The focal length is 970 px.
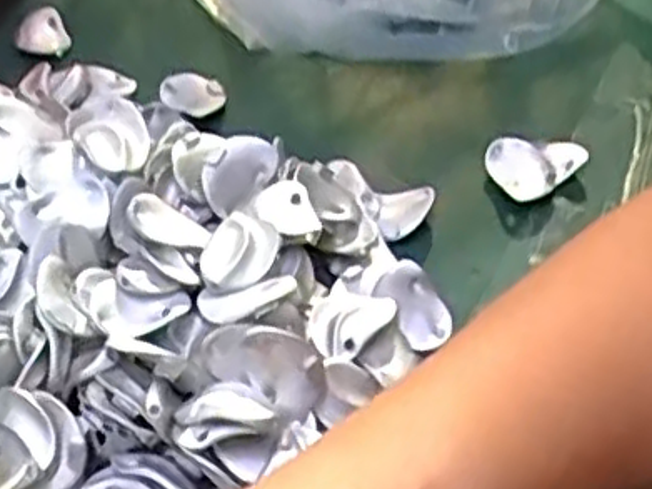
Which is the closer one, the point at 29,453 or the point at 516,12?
the point at 29,453

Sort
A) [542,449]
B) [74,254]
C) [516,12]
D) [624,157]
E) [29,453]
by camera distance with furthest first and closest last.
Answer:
[516,12]
[624,157]
[74,254]
[29,453]
[542,449]

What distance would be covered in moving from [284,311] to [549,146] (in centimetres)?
16.3

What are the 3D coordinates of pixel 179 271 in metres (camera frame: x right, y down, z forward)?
(-0.052, 0.009, 0.343)

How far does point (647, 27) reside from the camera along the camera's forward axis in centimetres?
50.3

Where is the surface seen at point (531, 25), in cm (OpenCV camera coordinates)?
(10.3, -11.0, 49.2)

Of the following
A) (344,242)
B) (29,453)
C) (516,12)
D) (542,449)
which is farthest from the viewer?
(516,12)

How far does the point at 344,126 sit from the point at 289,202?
3.70 inches

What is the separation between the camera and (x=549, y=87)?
1.605 ft

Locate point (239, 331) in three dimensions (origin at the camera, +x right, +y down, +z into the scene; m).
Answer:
(-0.029, 0.029, 0.327)

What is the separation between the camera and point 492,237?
0.412m

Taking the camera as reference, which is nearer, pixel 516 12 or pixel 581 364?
pixel 581 364

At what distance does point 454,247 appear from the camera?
410 mm

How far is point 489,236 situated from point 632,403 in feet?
0.521

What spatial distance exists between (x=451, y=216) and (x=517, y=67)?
0.345 ft

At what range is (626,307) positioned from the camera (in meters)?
0.276

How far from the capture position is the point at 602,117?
458 mm

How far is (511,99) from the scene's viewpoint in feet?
1.578

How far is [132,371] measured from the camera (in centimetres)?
32.7

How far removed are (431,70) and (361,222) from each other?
11.5 cm

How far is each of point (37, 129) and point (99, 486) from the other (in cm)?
16.8

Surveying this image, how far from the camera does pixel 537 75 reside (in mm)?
488

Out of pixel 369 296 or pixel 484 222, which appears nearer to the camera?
pixel 369 296
